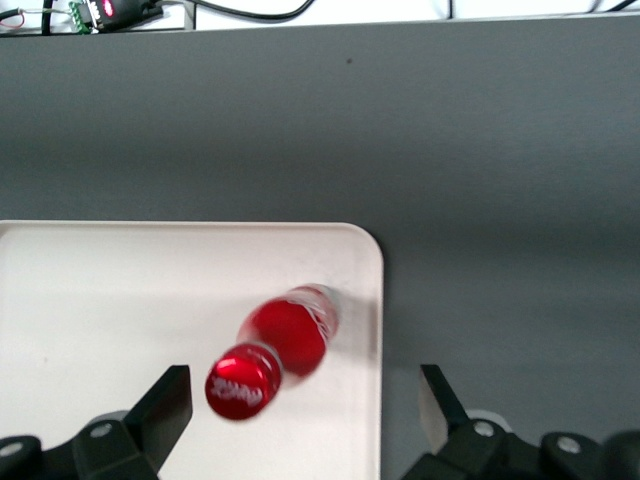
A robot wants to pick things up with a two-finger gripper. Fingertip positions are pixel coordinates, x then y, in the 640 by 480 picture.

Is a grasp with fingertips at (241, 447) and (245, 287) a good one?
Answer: Yes

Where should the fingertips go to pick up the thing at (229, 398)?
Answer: [[219, 331], [295, 403]]

